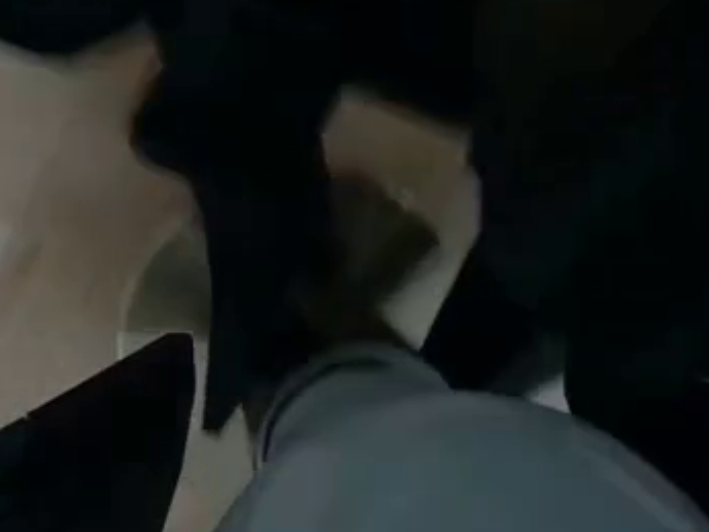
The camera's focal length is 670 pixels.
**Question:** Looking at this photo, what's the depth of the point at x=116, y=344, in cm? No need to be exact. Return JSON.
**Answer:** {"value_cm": 18}

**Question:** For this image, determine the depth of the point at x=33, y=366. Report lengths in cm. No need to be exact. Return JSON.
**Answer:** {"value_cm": 18}

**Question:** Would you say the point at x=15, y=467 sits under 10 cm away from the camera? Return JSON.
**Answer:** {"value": true}

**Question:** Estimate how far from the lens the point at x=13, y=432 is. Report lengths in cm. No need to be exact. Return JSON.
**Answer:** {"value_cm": 7}

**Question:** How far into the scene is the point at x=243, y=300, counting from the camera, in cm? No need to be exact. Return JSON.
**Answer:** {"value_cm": 12}

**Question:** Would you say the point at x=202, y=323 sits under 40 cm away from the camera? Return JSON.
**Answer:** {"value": true}

